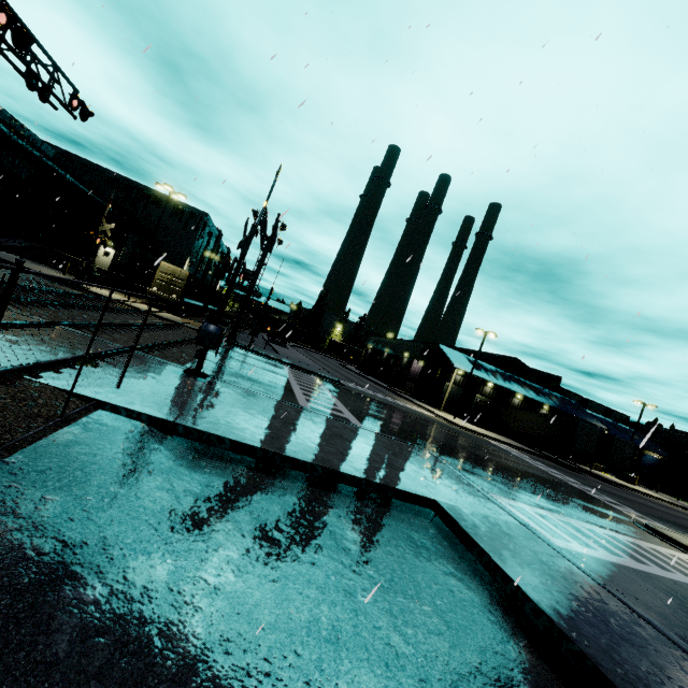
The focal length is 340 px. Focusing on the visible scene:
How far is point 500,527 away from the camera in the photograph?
7.55 meters

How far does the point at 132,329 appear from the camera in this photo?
15.7m

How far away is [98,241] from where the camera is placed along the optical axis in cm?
2384

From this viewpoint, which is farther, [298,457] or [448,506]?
[448,506]

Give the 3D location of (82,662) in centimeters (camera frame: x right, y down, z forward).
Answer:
(-185, 225, 243)

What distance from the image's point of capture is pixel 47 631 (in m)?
2.44

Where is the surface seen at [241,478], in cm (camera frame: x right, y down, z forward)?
(-186, 245, 623)

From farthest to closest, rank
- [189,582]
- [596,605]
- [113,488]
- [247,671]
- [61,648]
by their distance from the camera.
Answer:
[596,605] → [113,488] → [189,582] → [247,671] → [61,648]

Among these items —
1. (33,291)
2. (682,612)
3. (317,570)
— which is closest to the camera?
(317,570)

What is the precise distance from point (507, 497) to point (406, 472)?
5.24 m

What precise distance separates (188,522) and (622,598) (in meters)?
7.58

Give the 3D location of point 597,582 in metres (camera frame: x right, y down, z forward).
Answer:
(4.78, 4.50, 6.50)

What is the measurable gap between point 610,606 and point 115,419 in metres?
8.89

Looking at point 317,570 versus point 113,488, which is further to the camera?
point 317,570

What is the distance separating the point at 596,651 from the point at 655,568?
28.9 feet

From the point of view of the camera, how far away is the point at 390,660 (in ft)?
11.7

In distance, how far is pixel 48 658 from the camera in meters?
2.33

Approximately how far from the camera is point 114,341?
38.4ft

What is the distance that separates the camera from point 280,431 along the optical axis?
8320 mm

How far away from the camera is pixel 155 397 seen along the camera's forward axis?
7.34 m

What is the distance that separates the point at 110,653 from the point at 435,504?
649 cm

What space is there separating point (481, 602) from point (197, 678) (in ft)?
14.2

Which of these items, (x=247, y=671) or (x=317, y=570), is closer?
(x=247, y=671)
